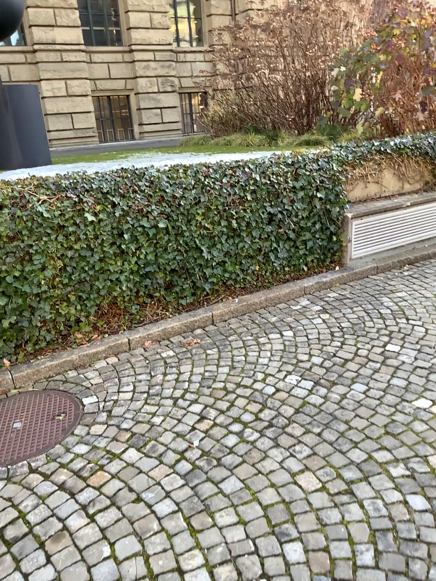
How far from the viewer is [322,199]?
470cm

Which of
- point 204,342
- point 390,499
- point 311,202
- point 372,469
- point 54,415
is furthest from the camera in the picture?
point 311,202

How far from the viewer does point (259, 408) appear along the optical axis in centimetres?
278

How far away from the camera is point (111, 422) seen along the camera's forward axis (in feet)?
8.98

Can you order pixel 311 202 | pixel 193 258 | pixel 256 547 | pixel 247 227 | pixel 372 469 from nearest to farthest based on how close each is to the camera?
1. pixel 256 547
2. pixel 372 469
3. pixel 193 258
4. pixel 247 227
5. pixel 311 202

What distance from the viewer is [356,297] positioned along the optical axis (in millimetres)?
4273

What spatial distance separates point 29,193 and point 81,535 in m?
2.32

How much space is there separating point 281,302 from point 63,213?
1.96 metres

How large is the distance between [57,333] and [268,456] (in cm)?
194

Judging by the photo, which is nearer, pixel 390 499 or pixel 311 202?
pixel 390 499

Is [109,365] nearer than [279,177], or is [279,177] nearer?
[109,365]

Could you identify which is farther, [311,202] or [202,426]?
[311,202]

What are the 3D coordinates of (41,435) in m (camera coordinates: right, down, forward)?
(-0.98, 0.84, 2.68)

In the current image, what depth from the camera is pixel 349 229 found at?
4.88 meters

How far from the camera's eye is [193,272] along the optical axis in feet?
13.3

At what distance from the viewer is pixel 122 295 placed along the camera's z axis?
12.3ft

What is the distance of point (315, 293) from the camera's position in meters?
4.40

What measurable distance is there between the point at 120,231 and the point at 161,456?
71.4 inches

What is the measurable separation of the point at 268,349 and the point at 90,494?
1641 millimetres

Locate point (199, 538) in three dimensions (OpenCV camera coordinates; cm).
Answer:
(-7, 102, 194)

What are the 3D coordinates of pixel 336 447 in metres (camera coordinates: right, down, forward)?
(0.60, 0.82, 2.41)

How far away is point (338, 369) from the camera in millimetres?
3137

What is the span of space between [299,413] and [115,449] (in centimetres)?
102
